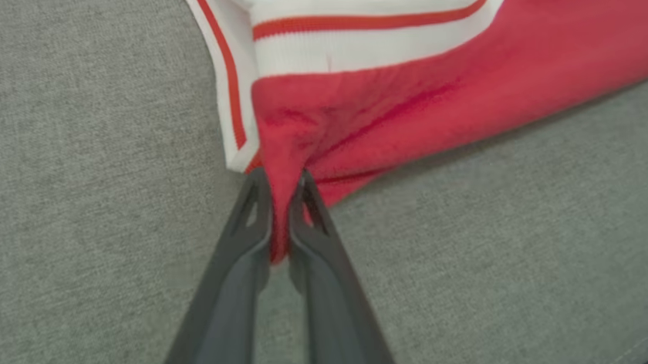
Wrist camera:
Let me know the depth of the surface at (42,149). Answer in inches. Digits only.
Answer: 4.7
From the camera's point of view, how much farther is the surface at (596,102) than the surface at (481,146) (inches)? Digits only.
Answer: 1.1
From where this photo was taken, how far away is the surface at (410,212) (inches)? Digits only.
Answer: 6.0
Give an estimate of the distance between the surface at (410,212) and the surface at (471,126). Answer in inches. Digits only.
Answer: 1.7
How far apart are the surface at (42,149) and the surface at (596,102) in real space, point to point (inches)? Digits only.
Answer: 9.8
